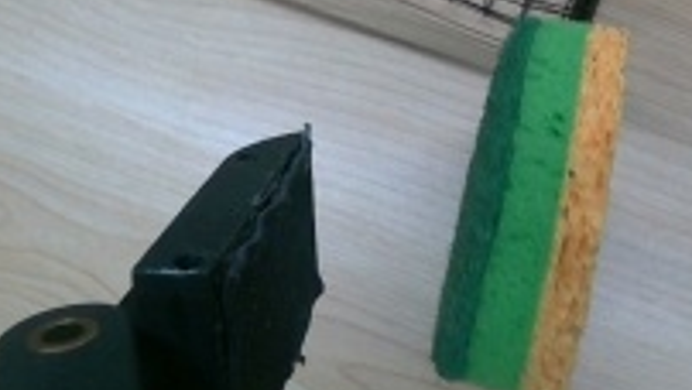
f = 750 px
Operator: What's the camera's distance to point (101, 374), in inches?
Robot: about 2.6 in
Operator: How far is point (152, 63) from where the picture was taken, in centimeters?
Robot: about 27.0 cm
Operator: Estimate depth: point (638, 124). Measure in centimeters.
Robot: about 23.7 cm
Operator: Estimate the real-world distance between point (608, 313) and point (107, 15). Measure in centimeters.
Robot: about 20.1 cm
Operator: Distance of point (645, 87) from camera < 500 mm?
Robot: yes
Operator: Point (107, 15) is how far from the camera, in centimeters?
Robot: about 27.7 cm
